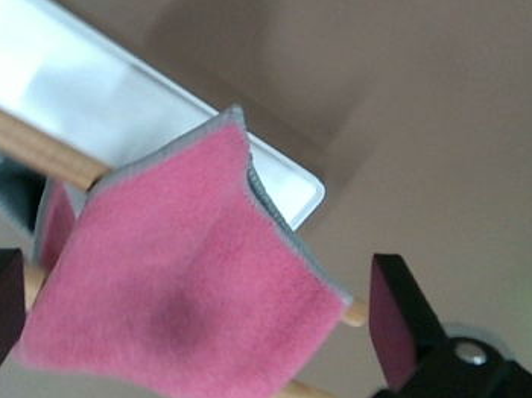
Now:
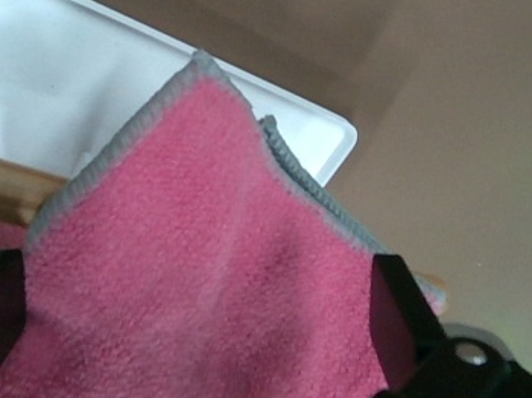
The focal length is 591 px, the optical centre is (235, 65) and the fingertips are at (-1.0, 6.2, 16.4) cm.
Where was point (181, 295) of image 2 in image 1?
[171, 251]
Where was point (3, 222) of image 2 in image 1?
[67, 185]
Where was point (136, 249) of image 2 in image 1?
[157, 215]
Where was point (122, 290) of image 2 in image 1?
[140, 236]
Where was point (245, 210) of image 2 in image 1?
[221, 210]
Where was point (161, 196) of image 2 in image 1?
[182, 188]
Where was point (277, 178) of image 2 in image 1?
[246, 195]
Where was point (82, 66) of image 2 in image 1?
[127, 107]
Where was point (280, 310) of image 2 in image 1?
[233, 283]
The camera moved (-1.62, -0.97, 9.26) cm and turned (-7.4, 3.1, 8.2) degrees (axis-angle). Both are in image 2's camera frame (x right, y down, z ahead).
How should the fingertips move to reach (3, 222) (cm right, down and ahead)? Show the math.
Match in image 1: (67, 185)
Lens distortion: small
Without the rotation = (67, 185) rotated by (7.4, -3.1, -8.2) degrees = (49, 133)
Shift in y = 133 − 222 = -89 px
Pixels from centre = 133 − 65 = 68 px
Depth = (focal length × move down − pixels from centre × move ahead) / shift = (591 × (-0.97) − 68 × 9.26) / (-89) = (-573.27 − 629.68) / (-89) = -1202.95 / (-89) = 13.5 cm
Right of the camera = (x − centre x) × depth / focal length = (3 − 235) × 13.5 / 591 = -5.3 cm
Down from the camera = (y − centre y) × depth / focal length = (222 − 65) × 13.5 / 591 = 3.6 cm
Offset = (right, down, depth) − fingertips = (-5.3, 3.6, 13.5) − (-1.0, 6.2, 16.4) = (-4.3, -2.6, -2.9) cm
Between the fingers? no
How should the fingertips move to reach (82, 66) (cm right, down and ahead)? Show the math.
Match in image 1: (127, 107)
Lens distortion: small
Without the rotation = (127, 107) rotated by (7.4, -3.1, -8.2) degrees = (96, 48)
Shift in y = 48 − 66 = -18 px
Pixels from centre = 48 − 65 = -17 px
Depth = (focal length × move down − pixels from centre × move ahead) / shift = (591 × (-0.97) − (-17) × 9.26) / (-18) = (-573.27 − (-157.42)) / (-18) = -415.85 / (-18) = 23.1 cm
Right of the camera = (x − centre x) × depth / focal length = (82 − 235) × 23.1 / 591 = -6.0 cm
Down from the camera = (y − centre y) × depth / focal length = (66 − 65) × 23.1 / 591 = 0.0 cm
Offset = (right, down, depth) − fingertips = (-6.0, 0.0, 23.1) − (-1.0, 6.2, 16.4) = (-5.0, -6.2, 6.7) cm
Between the fingers? no
